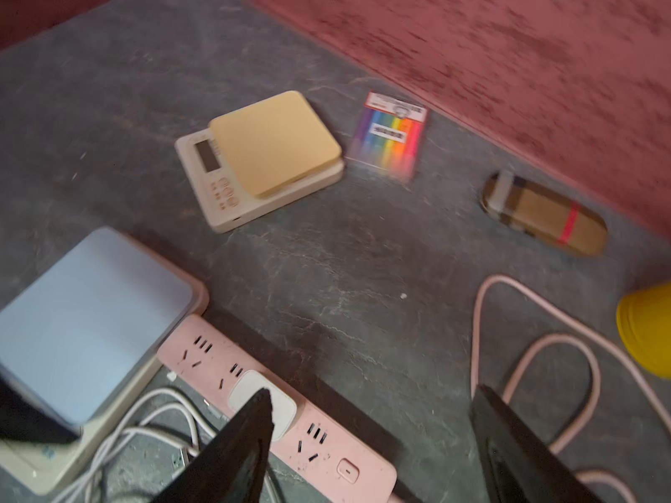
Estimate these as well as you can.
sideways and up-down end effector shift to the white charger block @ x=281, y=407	left 2 inches, down 4 inches
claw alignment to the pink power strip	left 1 inch, down 7 inches
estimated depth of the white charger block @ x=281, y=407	8 inches
